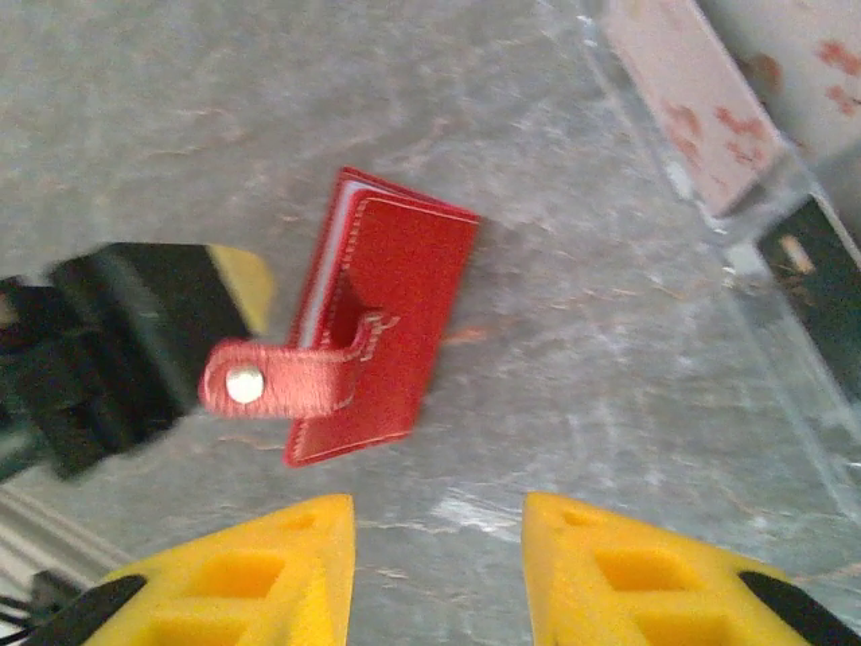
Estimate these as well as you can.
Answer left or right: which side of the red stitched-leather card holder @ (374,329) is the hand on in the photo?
Right.

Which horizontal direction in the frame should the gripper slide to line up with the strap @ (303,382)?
Left.

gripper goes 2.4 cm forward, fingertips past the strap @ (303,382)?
No.

